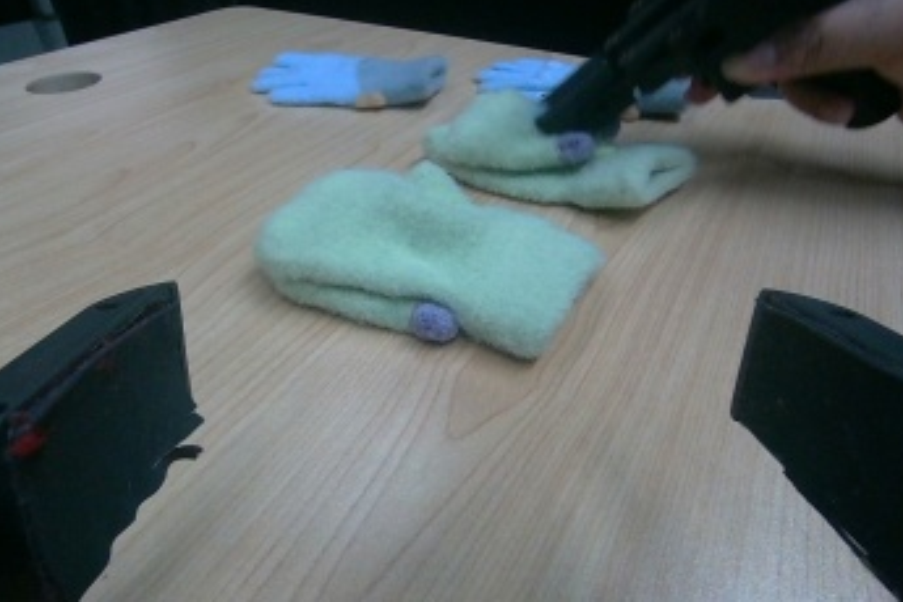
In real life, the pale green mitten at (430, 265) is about 11 cm long.
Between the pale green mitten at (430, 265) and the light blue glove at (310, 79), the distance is 23 cm.
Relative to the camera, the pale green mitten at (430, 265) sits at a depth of 19 cm.
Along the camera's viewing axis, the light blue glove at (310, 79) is 37 cm out.
